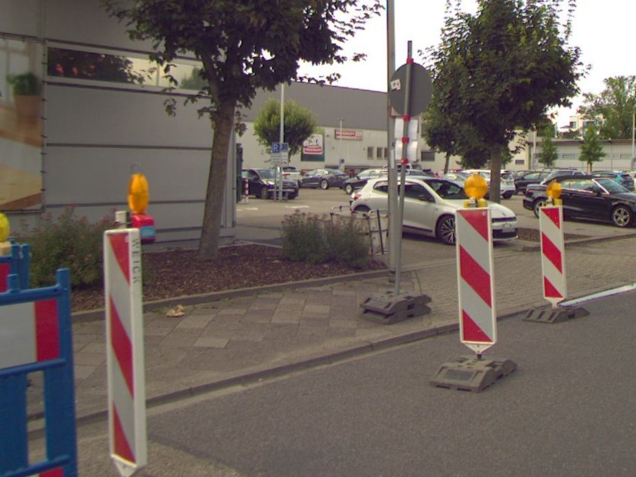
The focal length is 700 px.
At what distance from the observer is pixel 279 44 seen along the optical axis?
9468 mm

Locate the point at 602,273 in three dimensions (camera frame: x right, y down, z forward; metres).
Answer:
(4.64, 0.54, 11.31)

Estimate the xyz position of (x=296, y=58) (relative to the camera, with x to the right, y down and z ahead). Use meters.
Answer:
(-0.34, -2.72, 10.78)

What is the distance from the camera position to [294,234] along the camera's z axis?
11023mm

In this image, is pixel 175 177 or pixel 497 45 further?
pixel 497 45

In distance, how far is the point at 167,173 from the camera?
13.4m

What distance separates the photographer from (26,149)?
1156cm

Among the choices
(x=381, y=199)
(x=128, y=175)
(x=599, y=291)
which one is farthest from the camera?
(x=381, y=199)

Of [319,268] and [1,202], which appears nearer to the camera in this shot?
[319,268]

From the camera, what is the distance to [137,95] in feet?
42.2

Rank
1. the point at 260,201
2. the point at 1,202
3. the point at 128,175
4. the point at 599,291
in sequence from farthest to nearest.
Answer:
1. the point at 260,201
2. the point at 128,175
3. the point at 1,202
4. the point at 599,291

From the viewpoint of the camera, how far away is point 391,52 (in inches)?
385

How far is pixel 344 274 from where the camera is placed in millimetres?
10025

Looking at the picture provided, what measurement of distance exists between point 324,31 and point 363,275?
3729 millimetres

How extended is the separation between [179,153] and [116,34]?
2441 millimetres

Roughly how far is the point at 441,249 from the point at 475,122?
5.00 metres

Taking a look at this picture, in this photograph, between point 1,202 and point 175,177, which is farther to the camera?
point 175,177

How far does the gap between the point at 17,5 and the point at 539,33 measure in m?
10.9

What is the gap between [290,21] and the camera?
30.3 ft

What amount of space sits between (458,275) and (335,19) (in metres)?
4.42

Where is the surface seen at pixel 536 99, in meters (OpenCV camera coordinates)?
(5.41, -3.28, 16.84)

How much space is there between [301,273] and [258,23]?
3344 millimetres

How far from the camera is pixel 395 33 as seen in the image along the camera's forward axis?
9.74 metres
